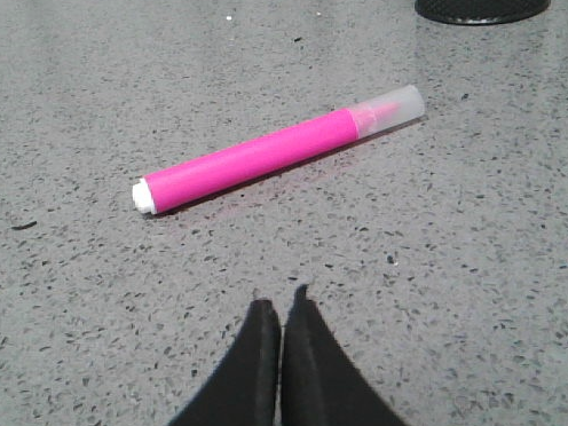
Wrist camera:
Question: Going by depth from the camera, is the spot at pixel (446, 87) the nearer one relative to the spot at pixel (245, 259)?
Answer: Nope.

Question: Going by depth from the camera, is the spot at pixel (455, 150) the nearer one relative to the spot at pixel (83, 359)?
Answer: Nope.

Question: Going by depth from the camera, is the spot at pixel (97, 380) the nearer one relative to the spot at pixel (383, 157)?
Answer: Yep.

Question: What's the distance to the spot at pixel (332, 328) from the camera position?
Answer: 16.8 cm.

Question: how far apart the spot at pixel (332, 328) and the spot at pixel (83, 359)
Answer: 7.4 cm.

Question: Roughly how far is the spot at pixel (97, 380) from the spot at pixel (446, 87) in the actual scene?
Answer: 20.3 cm.

